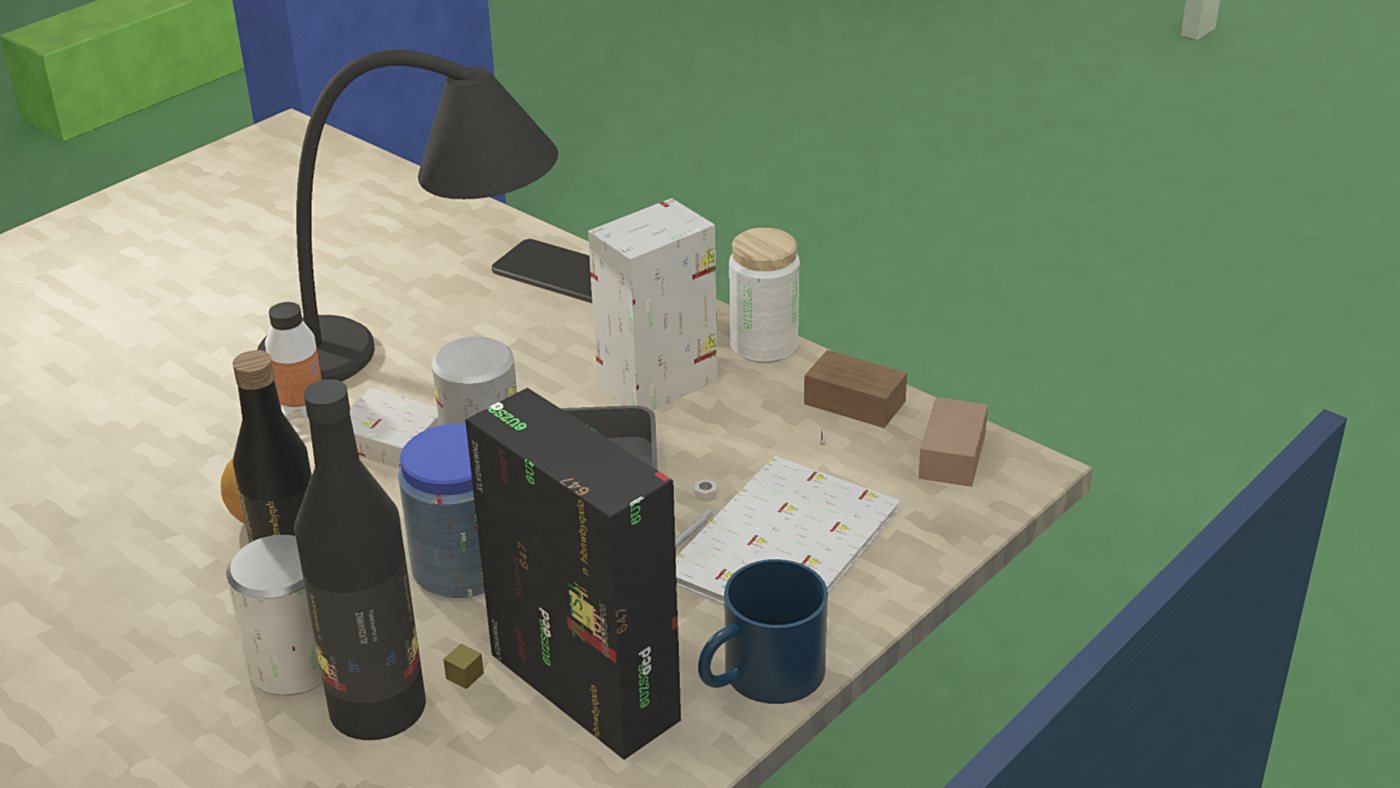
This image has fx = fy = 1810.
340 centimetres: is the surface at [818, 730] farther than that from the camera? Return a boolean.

False

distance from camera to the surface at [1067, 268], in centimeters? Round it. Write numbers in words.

Three hundred forty-eight centimetres.

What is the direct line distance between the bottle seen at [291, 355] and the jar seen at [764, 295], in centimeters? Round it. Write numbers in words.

Forty-five centimetres.

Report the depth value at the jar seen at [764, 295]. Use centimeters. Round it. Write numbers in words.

One hundred seventy-five centimetres.

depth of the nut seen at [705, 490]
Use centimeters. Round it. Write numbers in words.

One hundred sixty-two centimetres.

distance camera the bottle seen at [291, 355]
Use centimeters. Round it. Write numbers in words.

One hundred seventy centimetres.

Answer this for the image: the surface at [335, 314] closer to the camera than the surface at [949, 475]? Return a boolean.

False

